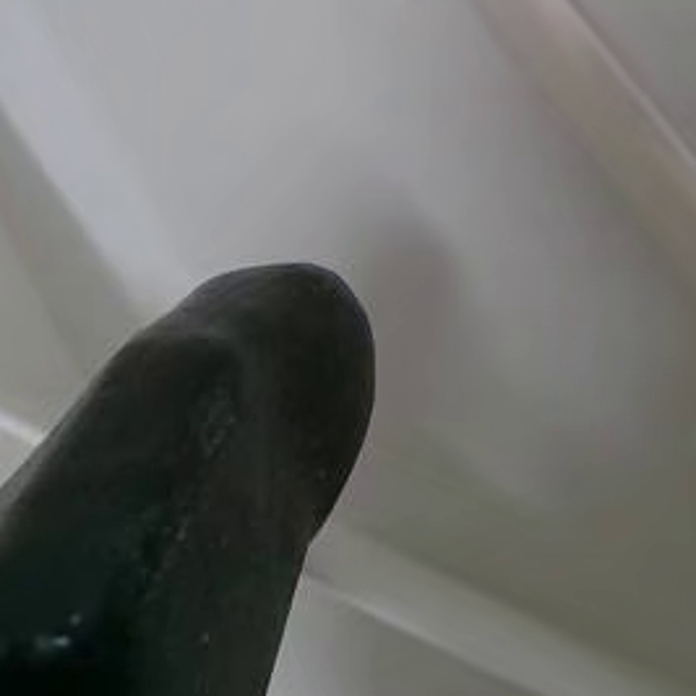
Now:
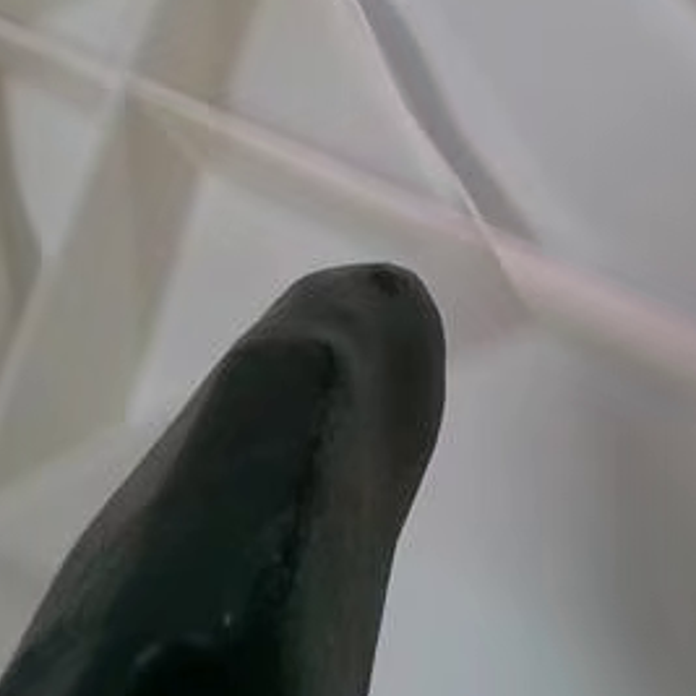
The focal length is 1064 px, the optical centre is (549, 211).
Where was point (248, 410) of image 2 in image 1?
on the gripper
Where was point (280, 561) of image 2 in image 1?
on the gripper
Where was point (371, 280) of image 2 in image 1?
on the gripper
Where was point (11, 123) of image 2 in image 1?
out of view
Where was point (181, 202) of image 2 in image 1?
out of view
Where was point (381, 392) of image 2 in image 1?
on the gripper
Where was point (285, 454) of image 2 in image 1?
on the gripper
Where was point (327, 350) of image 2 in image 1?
on the gripper
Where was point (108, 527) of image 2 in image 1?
on the gripper
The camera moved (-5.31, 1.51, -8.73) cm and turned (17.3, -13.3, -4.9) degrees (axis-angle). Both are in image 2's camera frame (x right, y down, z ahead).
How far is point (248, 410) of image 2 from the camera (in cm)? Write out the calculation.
Match in image 1: it moves with the camera, so can't triangulate
Depth ~ 6.8 cm
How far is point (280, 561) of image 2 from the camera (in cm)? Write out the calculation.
Match in image 1: it moves with the camera, so can't triangulate
Depth ~ 5.8 cm
